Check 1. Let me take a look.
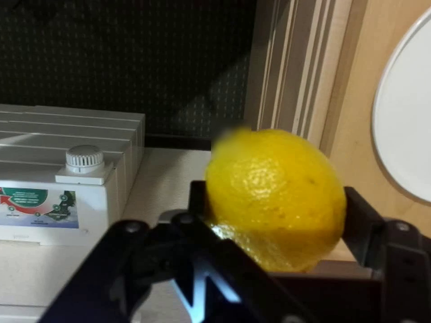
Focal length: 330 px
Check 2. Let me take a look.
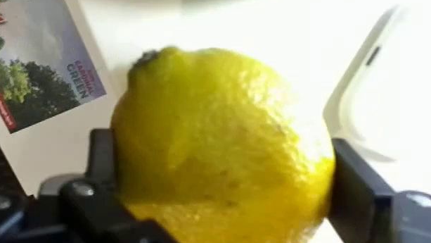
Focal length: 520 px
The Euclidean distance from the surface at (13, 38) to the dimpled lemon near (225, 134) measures 24.0 centimeters.
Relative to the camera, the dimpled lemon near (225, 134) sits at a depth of 14.1 centimeters.
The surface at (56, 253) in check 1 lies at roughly 57.6 centimeters from the camera.
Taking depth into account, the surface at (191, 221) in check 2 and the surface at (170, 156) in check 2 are 1.9 centimeters apart.
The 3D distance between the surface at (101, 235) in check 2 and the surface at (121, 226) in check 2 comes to 0.5 centimeters.
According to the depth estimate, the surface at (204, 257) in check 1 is 9.3 centimeters from the camera.
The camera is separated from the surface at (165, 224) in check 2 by 14.4 centimeters.
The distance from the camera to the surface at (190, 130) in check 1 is 117.0 centimeters.
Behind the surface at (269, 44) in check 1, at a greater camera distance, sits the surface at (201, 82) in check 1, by 37.9 centimeters.
